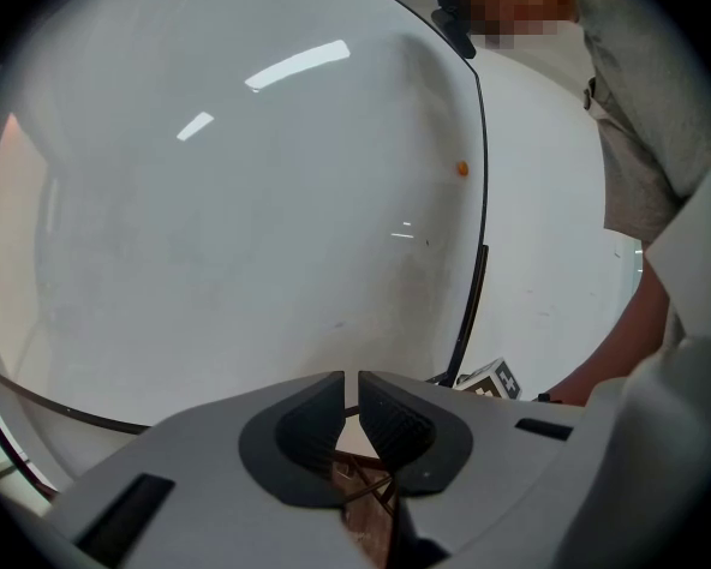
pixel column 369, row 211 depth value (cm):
20.4
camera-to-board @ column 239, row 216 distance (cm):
14.0
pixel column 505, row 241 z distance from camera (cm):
38.6
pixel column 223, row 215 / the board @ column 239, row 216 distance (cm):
1.4
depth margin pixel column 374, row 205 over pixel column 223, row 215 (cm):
7.2
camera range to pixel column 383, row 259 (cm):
22.8
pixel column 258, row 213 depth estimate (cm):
14.8
